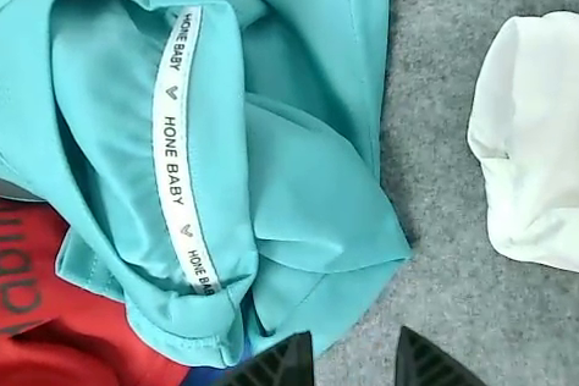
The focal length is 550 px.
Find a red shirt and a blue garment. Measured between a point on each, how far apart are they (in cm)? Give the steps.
Red shirt: at (53, 369), depth ≈ 21.0 cm
Blue garment: at (69, 58), depth ≈ 16.6 cm
Difference across the image ≈ 10.6 cm
Depth difference = 21.0 - 16.6 = 4.4 cm
Straight-line distance = √(difference across the image² + depth difference²) = √(10.6² + 4.4²) = 11.5 cm
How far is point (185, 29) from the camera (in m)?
0.19
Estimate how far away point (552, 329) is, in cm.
25.2
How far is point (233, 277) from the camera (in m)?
0.20
